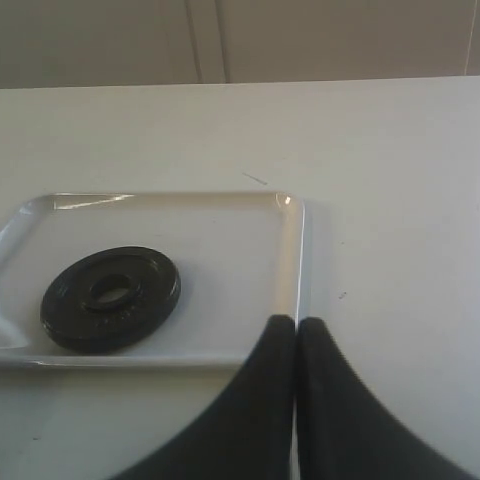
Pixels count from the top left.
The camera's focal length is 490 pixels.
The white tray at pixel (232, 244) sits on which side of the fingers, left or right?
left
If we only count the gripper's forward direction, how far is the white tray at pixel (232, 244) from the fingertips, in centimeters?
28.6 centimeters
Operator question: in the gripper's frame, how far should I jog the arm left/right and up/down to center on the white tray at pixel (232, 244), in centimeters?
5.1 centimeters left, then 9.5 centimeters down
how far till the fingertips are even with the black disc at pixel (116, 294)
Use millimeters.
227 millimeters
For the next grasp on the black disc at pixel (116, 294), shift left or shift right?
left
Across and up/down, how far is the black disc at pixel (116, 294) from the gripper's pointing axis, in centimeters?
13.1 centimeters left, then 11.0 centimeters down
